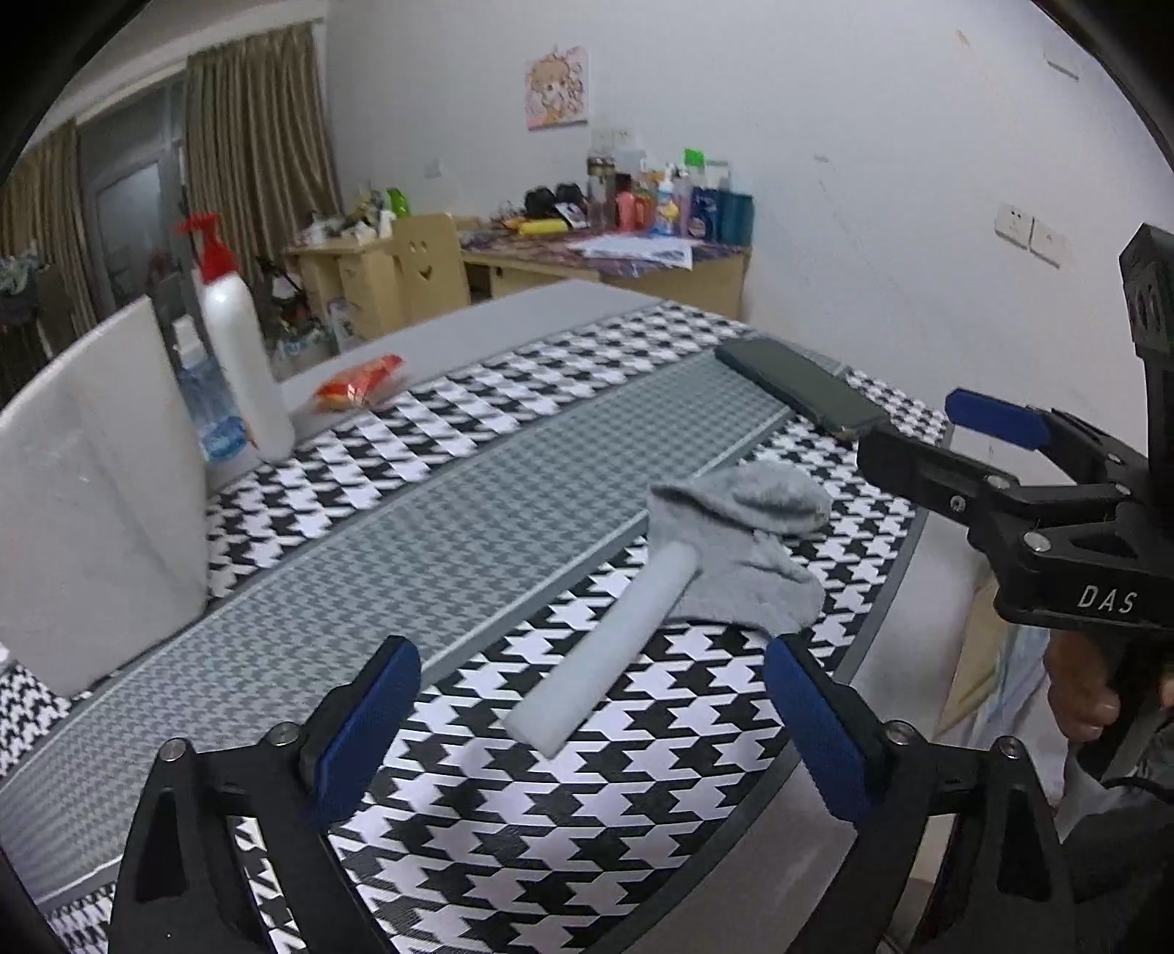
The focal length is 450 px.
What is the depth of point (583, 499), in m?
0.246
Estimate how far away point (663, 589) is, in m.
0.183
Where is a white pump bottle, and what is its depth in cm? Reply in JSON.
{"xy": [238, 352], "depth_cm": 22.0}
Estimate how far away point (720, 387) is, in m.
0.347
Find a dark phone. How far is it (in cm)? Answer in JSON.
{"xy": [800, 396], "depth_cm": 31.6}
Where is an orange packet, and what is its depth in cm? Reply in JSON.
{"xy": [359, 381], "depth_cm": 32.2}
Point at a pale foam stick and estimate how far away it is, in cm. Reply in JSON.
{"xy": [610, 654], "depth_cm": 16.6}
